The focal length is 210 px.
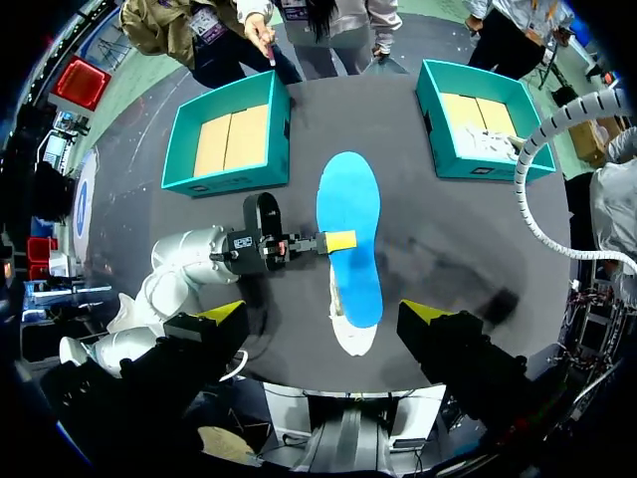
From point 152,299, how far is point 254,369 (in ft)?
1.60

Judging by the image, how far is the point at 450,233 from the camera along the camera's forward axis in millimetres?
470

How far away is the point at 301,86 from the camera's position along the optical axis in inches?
22.64

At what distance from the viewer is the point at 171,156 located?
0.51 metres

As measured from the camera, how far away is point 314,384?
508 mm

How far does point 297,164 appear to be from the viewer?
1.828ft

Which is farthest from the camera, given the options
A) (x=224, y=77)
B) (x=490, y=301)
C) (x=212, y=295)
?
(x=224, y=77)

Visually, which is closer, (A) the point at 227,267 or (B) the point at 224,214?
(A) the point at 227,267

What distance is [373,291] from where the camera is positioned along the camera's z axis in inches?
10.87

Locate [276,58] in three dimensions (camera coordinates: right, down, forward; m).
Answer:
(-0.236, -0.863, 0.787)

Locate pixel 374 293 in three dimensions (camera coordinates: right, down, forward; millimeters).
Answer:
(71, 88, 276)

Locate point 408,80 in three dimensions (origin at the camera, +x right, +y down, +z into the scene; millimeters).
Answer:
(272, -475, 508)

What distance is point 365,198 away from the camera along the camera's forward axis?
0.917ft

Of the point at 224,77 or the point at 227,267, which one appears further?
the point at 224,77

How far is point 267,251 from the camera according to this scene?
24.3 cm

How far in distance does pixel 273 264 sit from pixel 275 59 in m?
1.05

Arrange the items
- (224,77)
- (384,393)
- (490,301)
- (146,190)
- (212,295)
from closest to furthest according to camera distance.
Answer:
(490,301), (212,295), (384,393), (224,77), (146,190)

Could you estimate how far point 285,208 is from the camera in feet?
1.82

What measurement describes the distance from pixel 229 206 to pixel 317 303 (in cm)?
37.8

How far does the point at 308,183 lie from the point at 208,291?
464 millimetres

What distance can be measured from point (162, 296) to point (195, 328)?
24.5cm

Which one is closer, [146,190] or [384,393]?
[384,393]

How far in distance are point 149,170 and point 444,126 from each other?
273.5 centimetres
